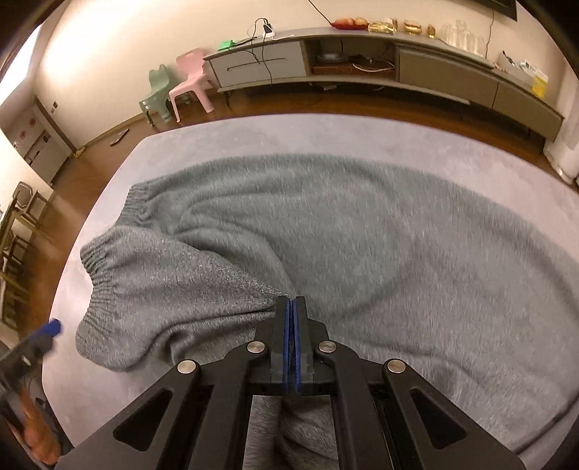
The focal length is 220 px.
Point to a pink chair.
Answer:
(192, 78)

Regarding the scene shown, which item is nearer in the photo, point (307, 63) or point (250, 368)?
point (250, 368)

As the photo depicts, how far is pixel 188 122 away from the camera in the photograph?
1.29 m

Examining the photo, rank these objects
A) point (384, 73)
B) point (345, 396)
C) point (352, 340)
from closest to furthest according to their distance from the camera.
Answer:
point (345, 396) < point (352, 340) < point (384, 73)

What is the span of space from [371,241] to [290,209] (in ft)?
0.20

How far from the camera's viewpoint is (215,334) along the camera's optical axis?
4.70 inches

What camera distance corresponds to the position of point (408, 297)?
0.12 m

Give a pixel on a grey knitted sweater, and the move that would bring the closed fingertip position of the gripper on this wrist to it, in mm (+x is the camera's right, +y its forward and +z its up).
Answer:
[361, 235], offset (47, 12, 42)

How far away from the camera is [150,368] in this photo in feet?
0.40

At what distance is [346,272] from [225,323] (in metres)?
0.08

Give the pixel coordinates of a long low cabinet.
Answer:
(361,68)

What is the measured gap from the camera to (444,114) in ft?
2.66

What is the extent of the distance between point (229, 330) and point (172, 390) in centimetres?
7.1

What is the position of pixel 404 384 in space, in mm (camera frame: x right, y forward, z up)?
(35, 51, -42)

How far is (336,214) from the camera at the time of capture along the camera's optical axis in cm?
15.2

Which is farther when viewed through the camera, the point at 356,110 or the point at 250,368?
the point at 356,110

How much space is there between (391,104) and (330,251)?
117.4cm

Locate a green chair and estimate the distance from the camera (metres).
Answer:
[157,93], 1.228 metres

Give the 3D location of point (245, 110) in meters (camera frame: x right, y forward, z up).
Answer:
(-0.251, 1.153, 0.803)

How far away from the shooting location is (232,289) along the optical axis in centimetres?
12.2

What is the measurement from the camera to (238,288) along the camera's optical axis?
12.2cm
